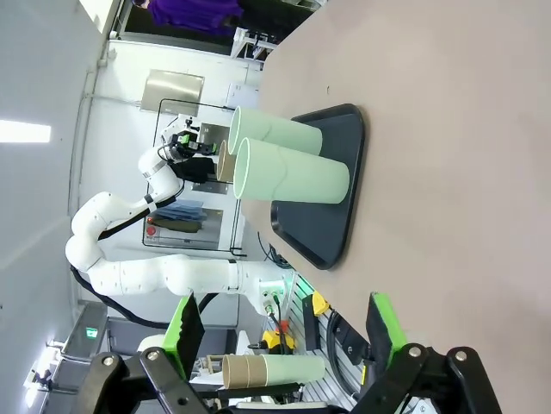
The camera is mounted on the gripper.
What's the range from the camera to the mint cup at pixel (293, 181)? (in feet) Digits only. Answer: 1.4
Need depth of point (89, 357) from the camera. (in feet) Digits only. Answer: 10.6
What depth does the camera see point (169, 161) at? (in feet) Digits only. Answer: 3.4
